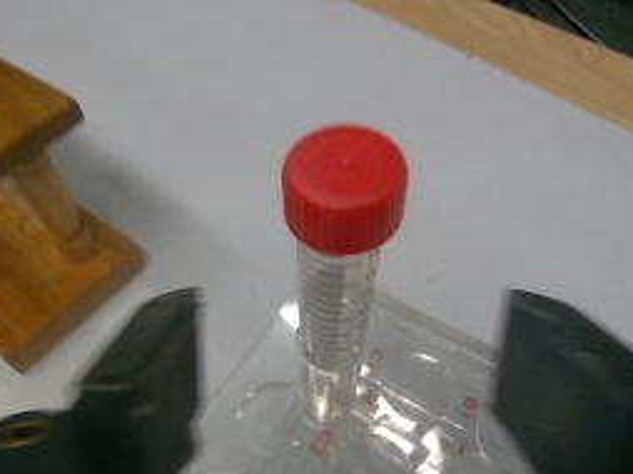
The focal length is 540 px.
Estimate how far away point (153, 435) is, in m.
0.069
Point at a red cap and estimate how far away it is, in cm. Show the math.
Location: (345, 165)
Edge pixels: (343, 125), (343, 253)
Span in pixels = 253 - 125 = 128 px
True span ≈ 2.2 cm
Depth = focal length · true span / span in pixels = 540 · 2.2 / 128 = 9.3 cm
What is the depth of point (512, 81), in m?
0.304
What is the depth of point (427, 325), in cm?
21.7
